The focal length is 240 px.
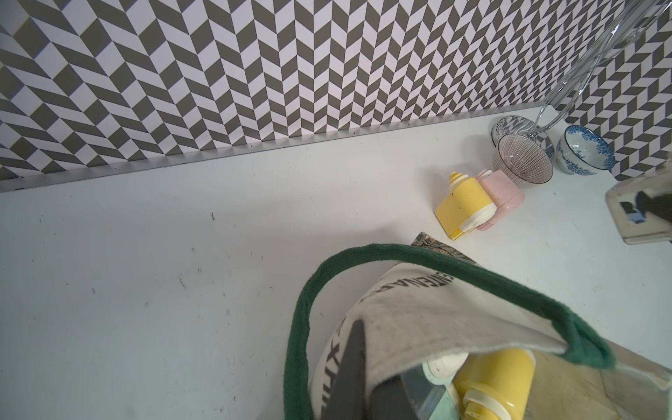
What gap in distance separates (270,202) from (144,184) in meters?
0.18

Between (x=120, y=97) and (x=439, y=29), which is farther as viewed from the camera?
(x=439, y=29)

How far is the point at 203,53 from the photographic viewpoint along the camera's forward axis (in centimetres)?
30.5

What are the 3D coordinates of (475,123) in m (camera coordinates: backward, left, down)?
(-0.593, -0.331, -0.213)

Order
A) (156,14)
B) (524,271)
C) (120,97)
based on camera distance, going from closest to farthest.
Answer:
(156,14) → (120,97) → (524,271)

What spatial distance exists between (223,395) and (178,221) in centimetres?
21.5

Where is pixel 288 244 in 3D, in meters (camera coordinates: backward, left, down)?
(-0.343, 0.082, 0.043)

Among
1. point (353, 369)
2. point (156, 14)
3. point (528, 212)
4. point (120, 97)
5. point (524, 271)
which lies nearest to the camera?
point (353, 369)

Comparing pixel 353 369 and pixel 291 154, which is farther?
pixel 291 154

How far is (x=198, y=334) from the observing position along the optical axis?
26.8cm

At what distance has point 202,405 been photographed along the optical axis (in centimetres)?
24.3

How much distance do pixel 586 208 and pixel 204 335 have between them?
2.348ft

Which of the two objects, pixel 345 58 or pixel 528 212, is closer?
pixel 345 58

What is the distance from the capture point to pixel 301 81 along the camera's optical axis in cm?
38.0

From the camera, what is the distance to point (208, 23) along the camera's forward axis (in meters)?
0.28

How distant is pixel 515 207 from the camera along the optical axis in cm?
35.7

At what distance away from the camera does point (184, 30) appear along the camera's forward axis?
0.930 feet

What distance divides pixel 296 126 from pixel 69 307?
0.37 meters

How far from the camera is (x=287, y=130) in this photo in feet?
1.44

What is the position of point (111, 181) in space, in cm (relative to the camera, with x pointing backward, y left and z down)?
(-33.2, 33.2, -4.2)

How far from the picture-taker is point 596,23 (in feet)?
1.72

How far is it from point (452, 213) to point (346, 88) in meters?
0.27

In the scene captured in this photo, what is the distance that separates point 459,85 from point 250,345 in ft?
1.96
